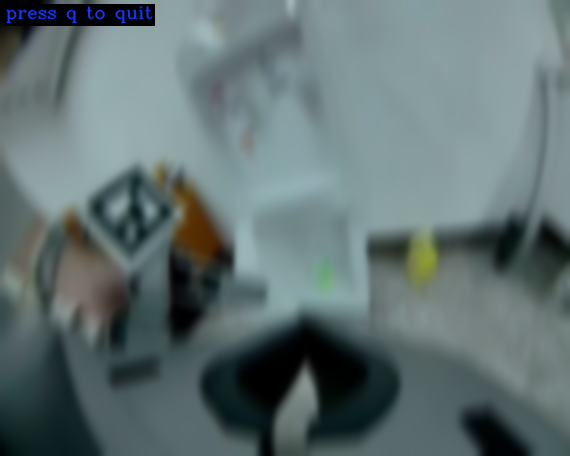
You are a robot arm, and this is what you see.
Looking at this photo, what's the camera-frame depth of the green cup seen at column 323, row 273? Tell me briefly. Maybe 0.547 m.
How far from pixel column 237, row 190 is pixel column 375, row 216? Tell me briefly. ~0.509 m
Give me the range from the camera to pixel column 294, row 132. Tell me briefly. 0.291 m or so.
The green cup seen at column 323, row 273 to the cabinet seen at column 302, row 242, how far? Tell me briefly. roughly 0.148 m
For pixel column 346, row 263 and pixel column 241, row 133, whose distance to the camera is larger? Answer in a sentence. It would be pixel column 346, row 263.
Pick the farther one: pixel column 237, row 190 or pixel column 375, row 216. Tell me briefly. pixel column 375, row 216
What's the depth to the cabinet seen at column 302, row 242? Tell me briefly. Looks like 0.629 m.
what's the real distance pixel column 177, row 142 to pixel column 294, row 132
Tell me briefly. roughly 0.693 m
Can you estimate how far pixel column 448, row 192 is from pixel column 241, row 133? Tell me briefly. 0.701 m or so.
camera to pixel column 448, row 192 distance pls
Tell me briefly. Somewhere near 0.427 m.
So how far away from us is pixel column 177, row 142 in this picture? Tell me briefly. About 0.679 m from the camera.
